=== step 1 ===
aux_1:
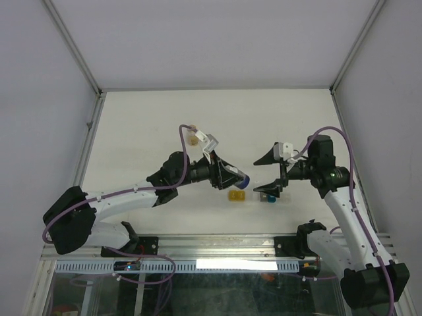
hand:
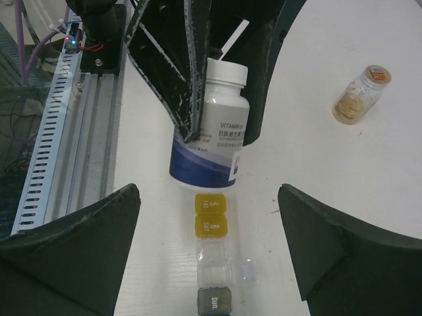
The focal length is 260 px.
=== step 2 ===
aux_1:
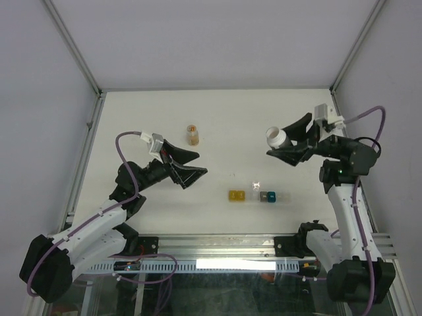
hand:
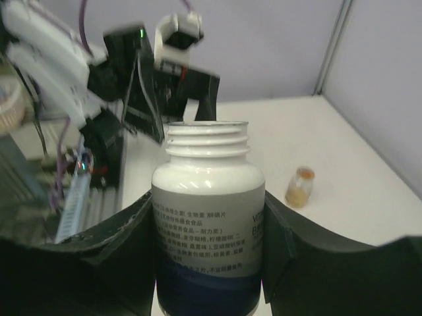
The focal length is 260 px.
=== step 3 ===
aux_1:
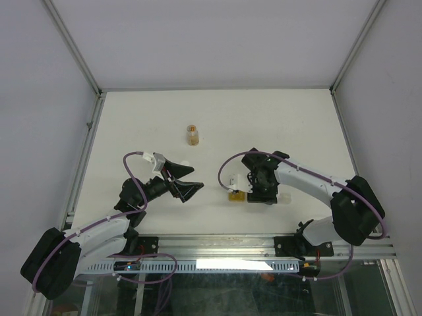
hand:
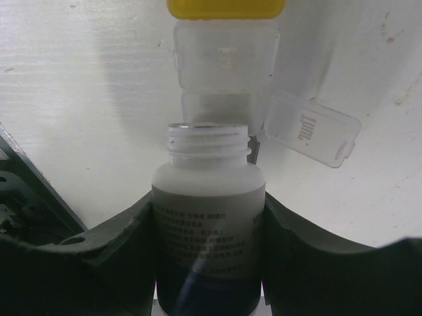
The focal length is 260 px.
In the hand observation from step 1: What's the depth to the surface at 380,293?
~0.063 metres

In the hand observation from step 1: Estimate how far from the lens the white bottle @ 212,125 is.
~0.160 metres

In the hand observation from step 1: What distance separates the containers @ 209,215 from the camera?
~0.335 metres

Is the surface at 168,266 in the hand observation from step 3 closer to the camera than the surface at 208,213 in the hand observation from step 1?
Yes

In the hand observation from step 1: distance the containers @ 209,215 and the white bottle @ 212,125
~0.199 metres

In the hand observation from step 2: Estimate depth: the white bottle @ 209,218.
~0.093 metres

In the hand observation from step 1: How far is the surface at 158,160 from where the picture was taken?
~0.393 metres

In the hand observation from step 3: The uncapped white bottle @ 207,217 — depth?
~0.095 metres

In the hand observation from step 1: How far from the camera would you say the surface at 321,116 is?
~0.452 metres

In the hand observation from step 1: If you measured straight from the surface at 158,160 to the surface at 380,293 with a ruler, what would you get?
~0.354 metres

